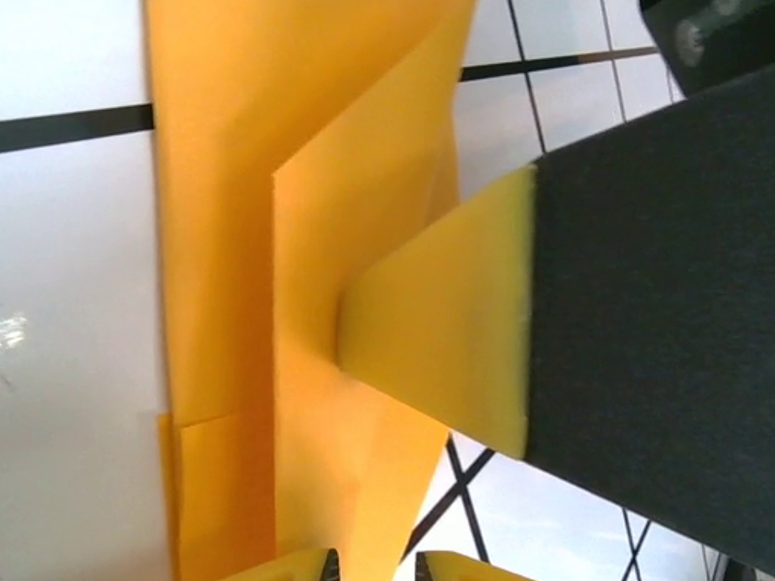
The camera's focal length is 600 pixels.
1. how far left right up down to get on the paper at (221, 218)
left: 0.027 meters, up: 0.048 meters
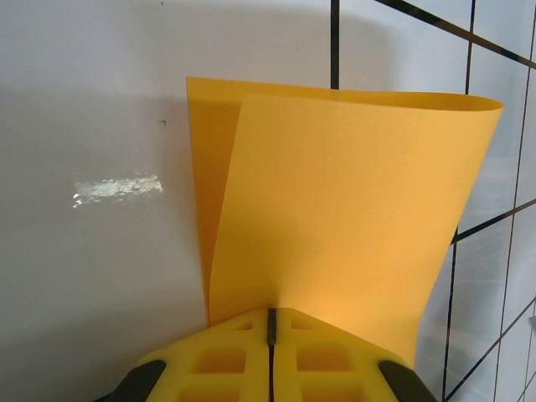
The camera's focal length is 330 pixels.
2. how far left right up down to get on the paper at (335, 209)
right: 0.018 meters, up: 0.030 meters
